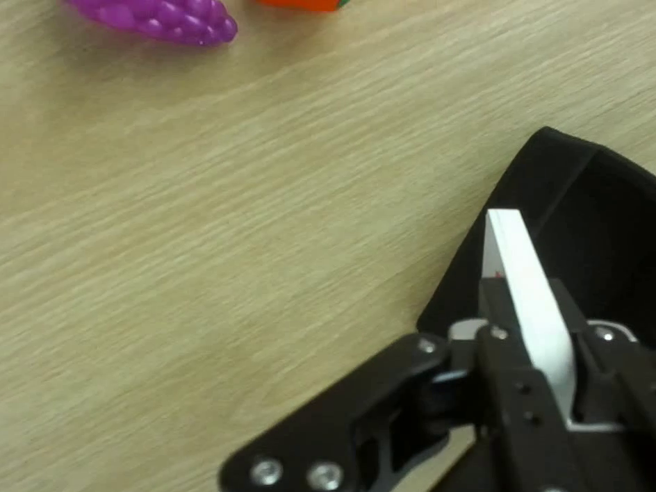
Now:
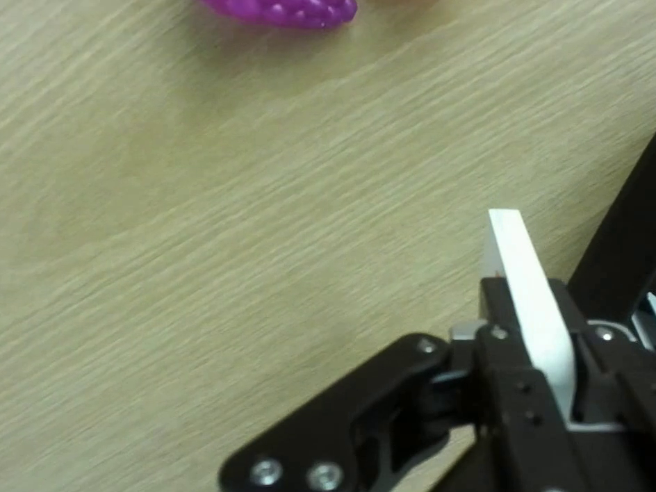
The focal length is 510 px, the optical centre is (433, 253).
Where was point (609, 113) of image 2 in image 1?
[470, 147]
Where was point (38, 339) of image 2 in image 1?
out of view
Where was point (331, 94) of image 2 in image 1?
[208, 109]
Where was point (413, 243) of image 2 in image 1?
[288, 255]
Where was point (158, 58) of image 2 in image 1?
[19, 57]
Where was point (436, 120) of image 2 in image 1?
[312, 141]
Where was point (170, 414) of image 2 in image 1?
[13, 430]
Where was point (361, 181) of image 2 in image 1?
[237, 194]
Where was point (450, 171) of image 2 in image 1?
[325, 189]
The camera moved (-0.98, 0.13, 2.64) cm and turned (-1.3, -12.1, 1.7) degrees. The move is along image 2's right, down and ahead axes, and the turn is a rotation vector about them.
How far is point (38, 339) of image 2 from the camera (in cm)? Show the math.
Match in image 1: out of view, so can't triangulate
Depth by eye ≈ 29.3 cm
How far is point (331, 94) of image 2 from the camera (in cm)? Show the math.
Match in image 1: (208, 109)
Lens distortion: small
With the camera's turn undone = (208, 109) rotated by (1.3, 12.1, -1.7) degrees = (322, 111)
Parallax in y = 111 - 94 = 17 px
Pixels from centre = 111 - 253 = -142 px
Depth = (focal length * move down - pixels from centre * move ahead) / parallax = (510 * 0.13 - (-142) * 2.64) / 17 = (66.3 - (-374.88)) / 17 = 441.18 / 17 = 26.0 cm
